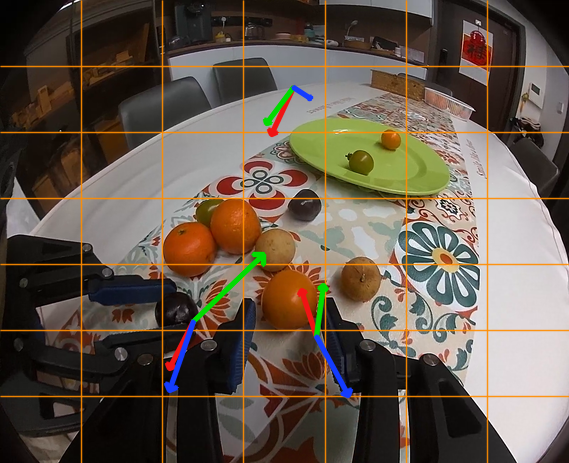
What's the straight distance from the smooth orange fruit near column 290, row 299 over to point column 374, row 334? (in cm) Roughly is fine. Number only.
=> 6
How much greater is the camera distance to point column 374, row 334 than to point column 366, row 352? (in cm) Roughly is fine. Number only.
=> 5
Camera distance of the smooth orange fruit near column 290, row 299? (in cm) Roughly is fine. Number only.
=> 11
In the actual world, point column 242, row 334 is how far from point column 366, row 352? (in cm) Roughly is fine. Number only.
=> 5
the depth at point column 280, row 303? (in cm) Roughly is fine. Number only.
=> 11
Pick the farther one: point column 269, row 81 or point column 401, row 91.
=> point column 269, row 81
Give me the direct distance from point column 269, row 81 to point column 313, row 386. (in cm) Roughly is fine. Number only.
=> 134
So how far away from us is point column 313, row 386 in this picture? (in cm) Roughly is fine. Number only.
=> 10
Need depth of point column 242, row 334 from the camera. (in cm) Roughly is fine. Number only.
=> 9
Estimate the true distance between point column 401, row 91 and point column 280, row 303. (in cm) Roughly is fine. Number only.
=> 109
